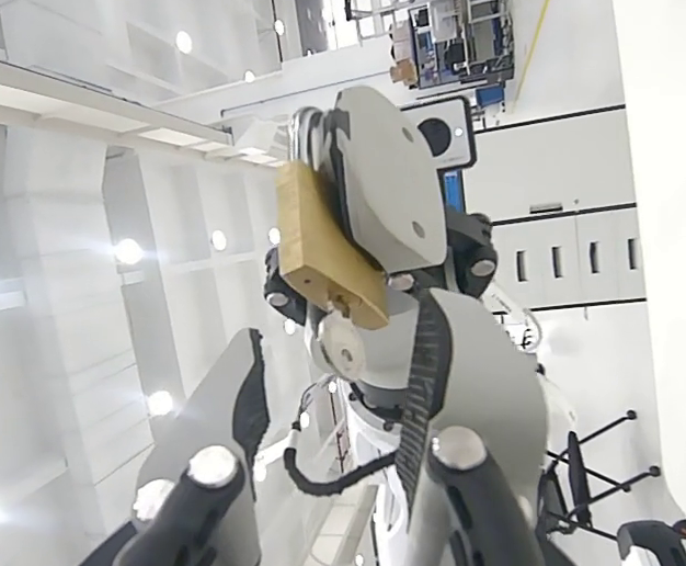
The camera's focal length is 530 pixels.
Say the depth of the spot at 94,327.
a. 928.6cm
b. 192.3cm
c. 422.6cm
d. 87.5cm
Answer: c
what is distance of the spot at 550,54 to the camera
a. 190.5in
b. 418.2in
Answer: a
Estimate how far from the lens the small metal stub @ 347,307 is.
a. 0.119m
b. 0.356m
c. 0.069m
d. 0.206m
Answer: d
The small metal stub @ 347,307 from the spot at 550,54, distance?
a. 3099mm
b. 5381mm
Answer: b
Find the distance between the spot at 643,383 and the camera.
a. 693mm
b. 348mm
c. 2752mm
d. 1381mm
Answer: c
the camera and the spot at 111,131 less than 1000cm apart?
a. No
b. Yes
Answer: b
